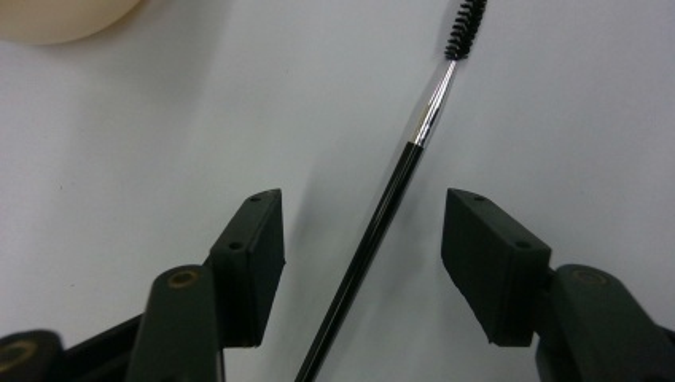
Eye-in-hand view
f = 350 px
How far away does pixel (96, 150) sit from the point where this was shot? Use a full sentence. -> The image puts pixel (96, 150) at a depth of 13.3 cm.
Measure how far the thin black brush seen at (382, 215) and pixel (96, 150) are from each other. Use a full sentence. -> The direct distance between the thin black brush seen at (382, 215) and pixel (96, 150) works out to 11.3 cm.
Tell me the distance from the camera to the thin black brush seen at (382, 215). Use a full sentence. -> The estimated depth of the thin black brush seen at (382, 215) from the camera is 12.2 cm.
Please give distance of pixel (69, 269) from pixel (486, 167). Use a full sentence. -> Pixel (69, 269) and pixel (486, 167) are 16.4 cm apart.
